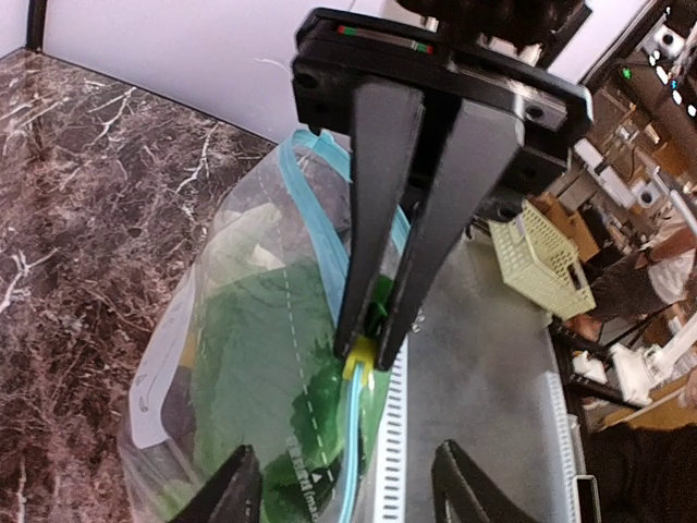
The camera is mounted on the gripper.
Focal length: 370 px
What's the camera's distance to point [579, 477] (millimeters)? Estimated at 474 mm.
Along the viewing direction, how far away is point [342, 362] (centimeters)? I'd estimate 10.8 cm.
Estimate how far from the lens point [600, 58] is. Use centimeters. That's 47.3 cm.
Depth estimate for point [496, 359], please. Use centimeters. I'd estimate 55.4 cm.
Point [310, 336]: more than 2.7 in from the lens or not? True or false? True
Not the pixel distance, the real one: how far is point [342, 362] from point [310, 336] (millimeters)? 18 mm or so.
